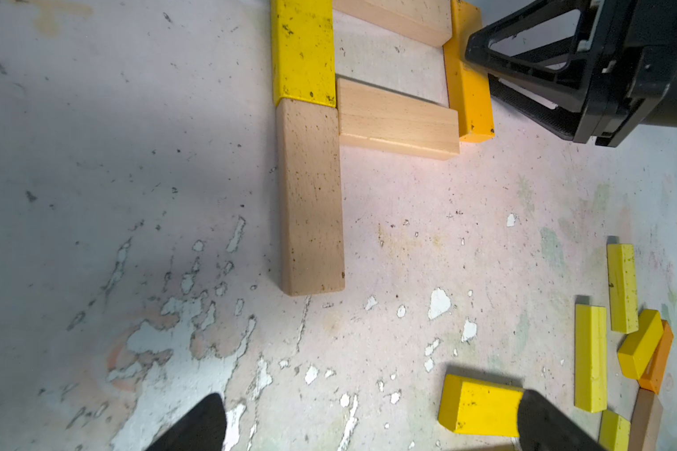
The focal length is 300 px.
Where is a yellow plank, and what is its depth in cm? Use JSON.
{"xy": [300, 21], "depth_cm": 14.9}
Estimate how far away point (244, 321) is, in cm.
13.9
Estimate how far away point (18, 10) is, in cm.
10.8
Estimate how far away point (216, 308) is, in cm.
13.4
